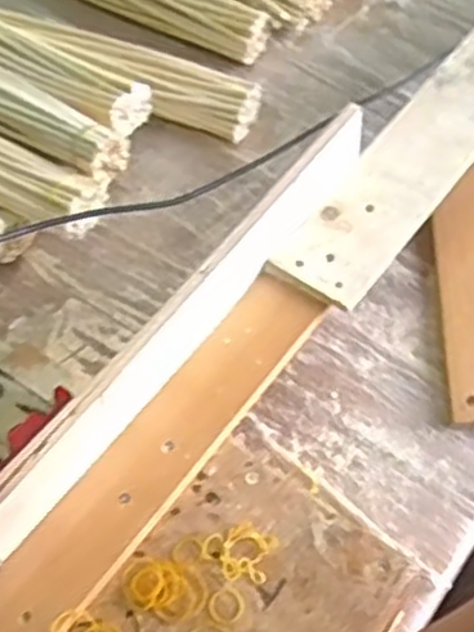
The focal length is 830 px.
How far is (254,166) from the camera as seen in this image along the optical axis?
884 mm

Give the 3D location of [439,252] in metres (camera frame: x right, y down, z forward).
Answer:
(0.195, -0.061, 0.806)

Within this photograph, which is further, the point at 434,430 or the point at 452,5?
the point at 452,5

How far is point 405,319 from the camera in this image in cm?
77.9

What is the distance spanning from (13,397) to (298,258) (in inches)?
10.63

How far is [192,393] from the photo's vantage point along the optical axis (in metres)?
0.60

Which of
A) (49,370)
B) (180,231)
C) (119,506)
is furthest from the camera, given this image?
(180,231)

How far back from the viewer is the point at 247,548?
1.802ft

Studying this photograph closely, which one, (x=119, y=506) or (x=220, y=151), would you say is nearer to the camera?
(x=119, y=506)

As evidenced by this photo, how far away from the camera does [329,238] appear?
0.66 m

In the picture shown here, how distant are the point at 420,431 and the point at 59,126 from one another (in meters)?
0.44

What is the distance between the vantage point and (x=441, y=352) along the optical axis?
0.76m

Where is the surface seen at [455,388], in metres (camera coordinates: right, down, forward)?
(0.191, 0.063, 0.734)

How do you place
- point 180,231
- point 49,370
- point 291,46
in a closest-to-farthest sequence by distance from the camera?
point 49,370 < point 180,231 < point 291,46

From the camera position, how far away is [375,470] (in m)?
0.70

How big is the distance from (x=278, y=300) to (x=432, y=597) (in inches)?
10.24

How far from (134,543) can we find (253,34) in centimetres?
61.4

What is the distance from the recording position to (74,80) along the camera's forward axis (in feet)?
2.79

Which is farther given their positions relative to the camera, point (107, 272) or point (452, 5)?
point (452, 5)

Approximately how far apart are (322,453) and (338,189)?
0.733 ft

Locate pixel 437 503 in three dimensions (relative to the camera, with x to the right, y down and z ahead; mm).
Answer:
(165, 155, 693)

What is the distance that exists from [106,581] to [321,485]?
0.23 meters

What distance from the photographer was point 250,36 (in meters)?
0.94
